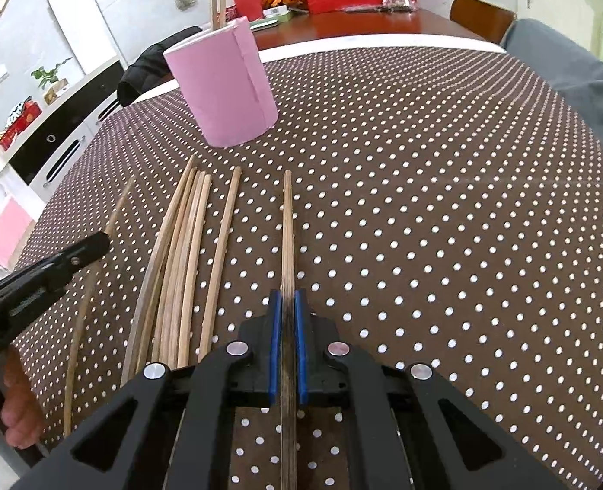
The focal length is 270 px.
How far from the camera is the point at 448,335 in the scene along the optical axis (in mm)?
110

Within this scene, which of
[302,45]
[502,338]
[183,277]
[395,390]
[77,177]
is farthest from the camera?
[302,45]

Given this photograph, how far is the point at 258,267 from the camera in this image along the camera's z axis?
0.155 metres

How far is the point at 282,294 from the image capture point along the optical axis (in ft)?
0.444

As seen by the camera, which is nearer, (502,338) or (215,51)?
(502,338)

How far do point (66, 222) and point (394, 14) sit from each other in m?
0.935

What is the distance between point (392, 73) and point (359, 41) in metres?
0.176

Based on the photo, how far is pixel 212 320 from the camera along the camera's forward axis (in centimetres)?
13.9

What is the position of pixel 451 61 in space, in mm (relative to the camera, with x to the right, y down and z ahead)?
(221, -257, 269)

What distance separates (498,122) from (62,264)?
36.6 cm

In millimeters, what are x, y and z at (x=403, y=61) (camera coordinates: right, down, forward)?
(145, -248, 282)

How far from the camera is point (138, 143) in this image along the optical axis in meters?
0.308

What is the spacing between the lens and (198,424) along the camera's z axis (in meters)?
0.048

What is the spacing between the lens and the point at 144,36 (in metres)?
0.883

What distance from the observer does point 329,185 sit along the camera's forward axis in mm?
179

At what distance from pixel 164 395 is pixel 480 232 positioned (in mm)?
170

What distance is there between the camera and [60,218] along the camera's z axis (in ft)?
0.865

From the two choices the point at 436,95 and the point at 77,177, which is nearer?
the point at 436,95

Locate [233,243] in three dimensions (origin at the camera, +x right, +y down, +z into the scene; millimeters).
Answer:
(-44, -1, 169)

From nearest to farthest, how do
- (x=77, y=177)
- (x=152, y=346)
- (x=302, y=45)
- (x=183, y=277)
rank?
(x=152, y=346) < (x=183, y=277) < (x=77, y=177) < (x=302, y=45)

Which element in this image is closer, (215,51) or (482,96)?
(215,51)

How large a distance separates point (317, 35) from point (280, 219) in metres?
0.512

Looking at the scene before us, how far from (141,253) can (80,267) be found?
5.6cm
